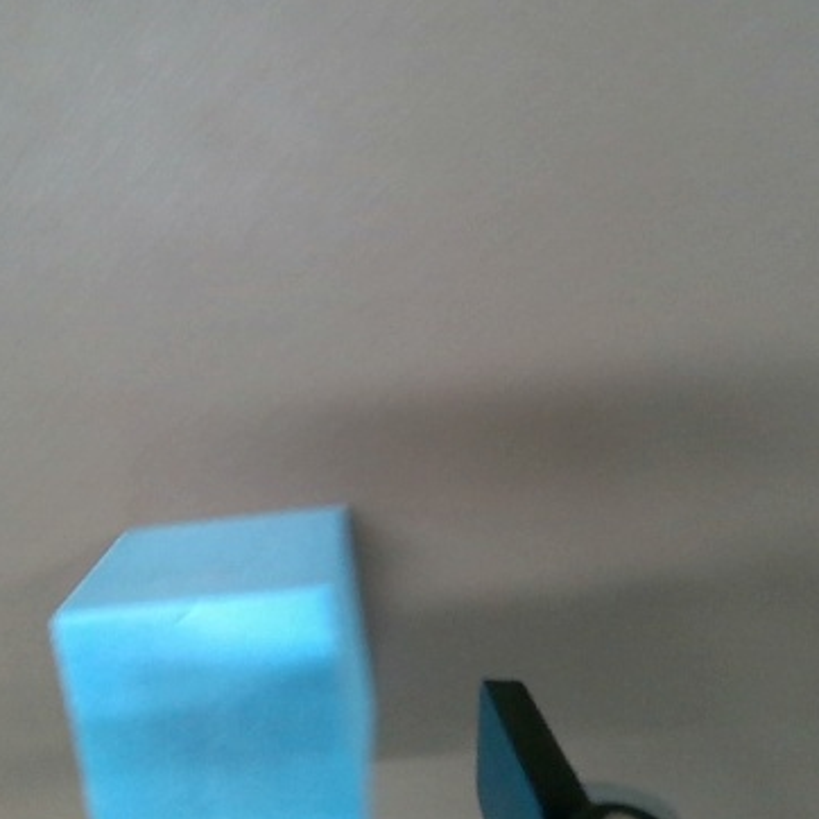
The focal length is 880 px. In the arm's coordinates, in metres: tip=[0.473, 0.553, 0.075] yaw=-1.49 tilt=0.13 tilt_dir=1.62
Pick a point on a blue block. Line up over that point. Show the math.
Blue block: at (220, 679)
Spot straight below the gripper: (239, 671)
Error right in the picture ≈ -0.004 m
Error up in the picture ≈ -0.003 m
Picture right, in the arm's axes = (cos(yaw), sin(yaw)) = (cos(-1.49), sin(-1.49)) = (0.081, -0.997)
Picture up, in the arm's axes = (-sin(yaw), cos(yaw)) = (0.997, 0.081)
Move = error right * picture right + error up * picture up = -0.004 * (0.081, -0.997) + (-0.003) * (0.997, 0.081) = (-0.003, 0.004) m
New position = tip + move = (0.473, 0.553) + (-0.003, 0.004) = (0.470, 0.557) m
Length of the move = sqrt((-0.003)^2 + 0.004^2) = 0.005 m
Lined up before moving (within 0.02 m)? 0.005 < 0.02, so yes
